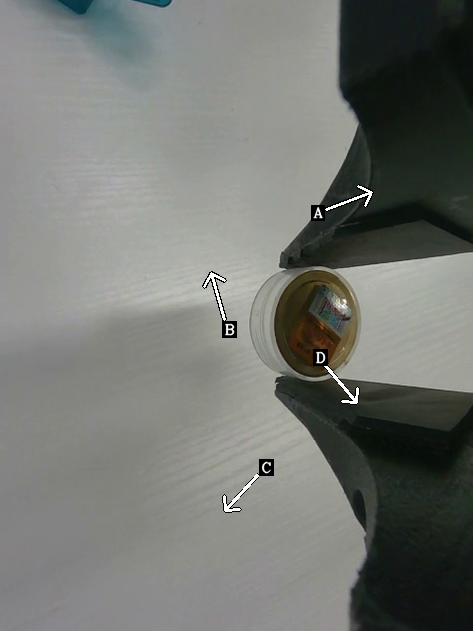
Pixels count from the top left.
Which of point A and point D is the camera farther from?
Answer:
point D
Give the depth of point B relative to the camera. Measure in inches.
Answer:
7.9
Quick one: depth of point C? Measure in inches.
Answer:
7.4
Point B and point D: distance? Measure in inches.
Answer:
4.8
